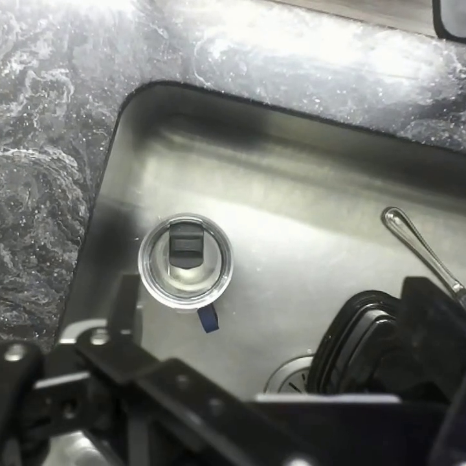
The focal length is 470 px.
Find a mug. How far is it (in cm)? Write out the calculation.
Pixel: (186, 262)
Endpoints: (151, 296), (220, 228)
Apparent size = √((220 − 151)² + (296 − 228)²) = 97 px
Real size ≈ 8.8 cm
Depth = focal length × real size ÷ apparent size = 470 × 8.8 ÷ 97 = 42.6 cm
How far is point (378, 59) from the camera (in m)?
0.38
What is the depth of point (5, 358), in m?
0.10
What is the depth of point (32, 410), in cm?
10.4
